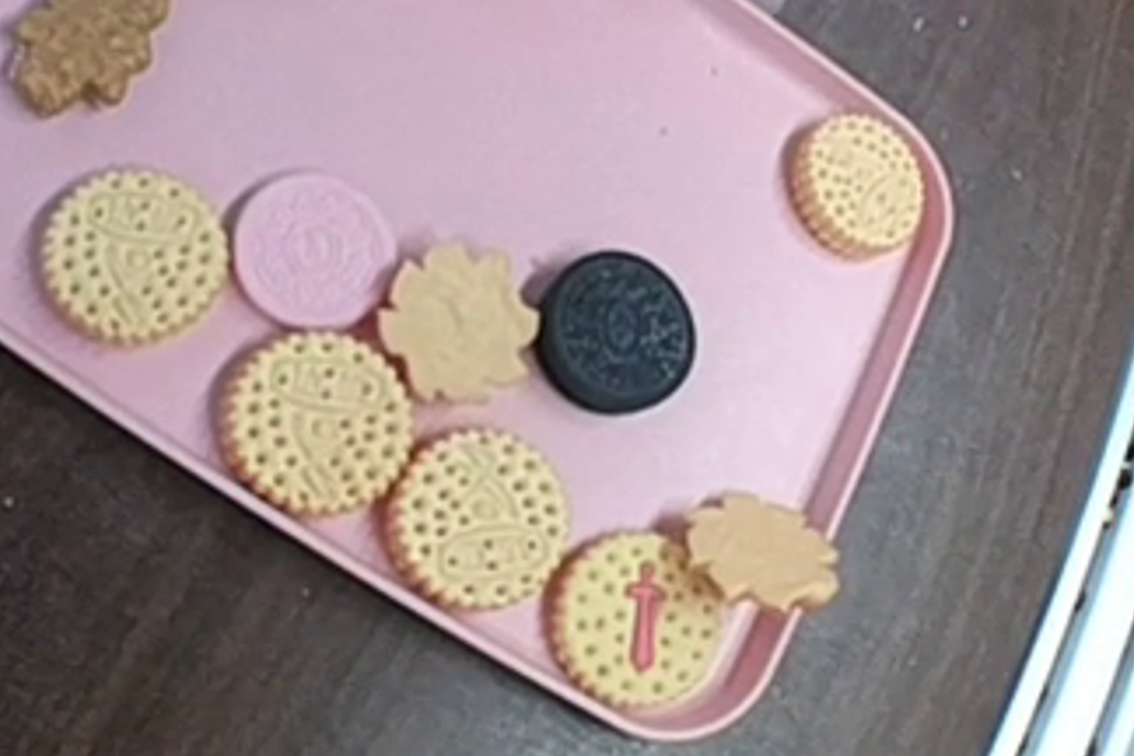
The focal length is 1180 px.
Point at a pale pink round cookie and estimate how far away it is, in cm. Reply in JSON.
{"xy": [313, 250], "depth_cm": 31.2}
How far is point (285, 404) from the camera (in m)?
0.293
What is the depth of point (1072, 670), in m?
0.357
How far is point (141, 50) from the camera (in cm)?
30.8
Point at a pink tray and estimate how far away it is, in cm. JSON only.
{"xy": [561, 103], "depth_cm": 35.4}
